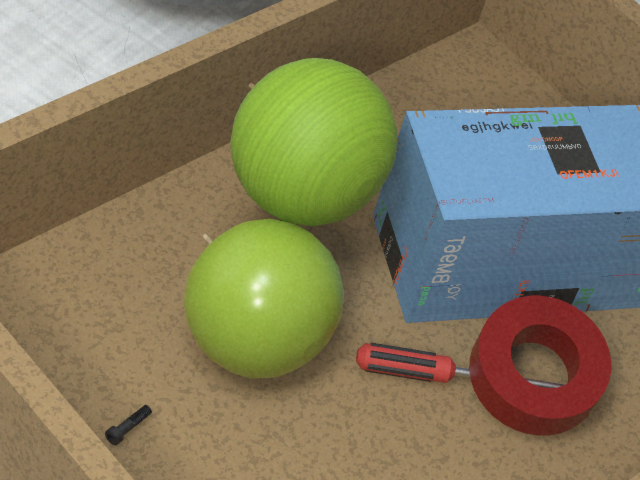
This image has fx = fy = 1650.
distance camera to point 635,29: 0.84 meters.
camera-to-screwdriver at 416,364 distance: 0.75 meters.
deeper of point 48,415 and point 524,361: Point 524,361.
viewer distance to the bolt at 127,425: 0.70 meters.
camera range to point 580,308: 0.80 meters.
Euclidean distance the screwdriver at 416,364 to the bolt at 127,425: 0.14 meters.
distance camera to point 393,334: 0.77 meters.
